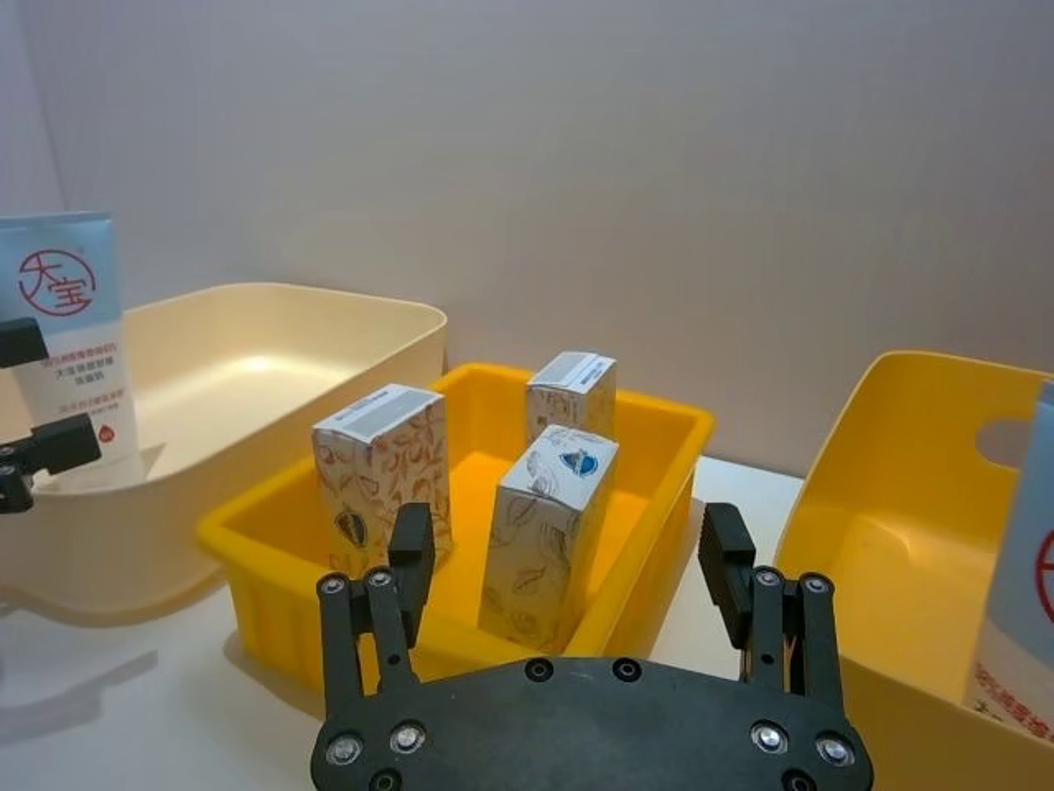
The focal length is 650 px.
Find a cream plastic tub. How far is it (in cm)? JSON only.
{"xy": [236, 366], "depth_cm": 61.8}
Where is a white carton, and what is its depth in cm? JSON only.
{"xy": [382, 445], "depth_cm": 29.1}
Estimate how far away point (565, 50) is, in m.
0.443
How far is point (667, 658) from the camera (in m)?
0.316
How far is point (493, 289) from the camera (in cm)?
53.5
